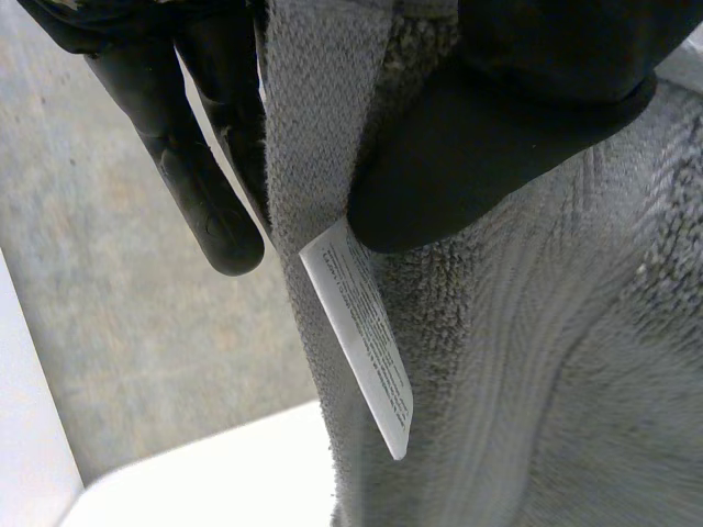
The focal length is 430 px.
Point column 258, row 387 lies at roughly 714 millimeters from the camera.
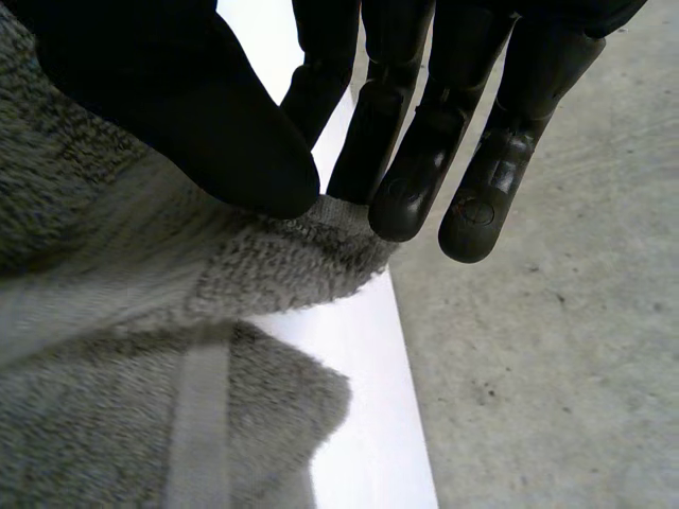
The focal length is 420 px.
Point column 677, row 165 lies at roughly 403 millimeters from the camera.
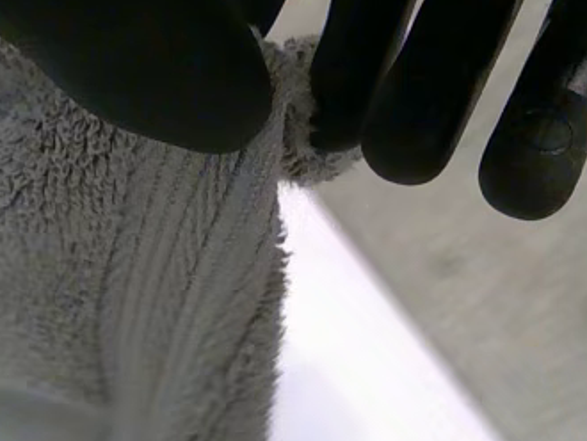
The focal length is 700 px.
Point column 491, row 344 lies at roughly 682 millimeters from the camera.
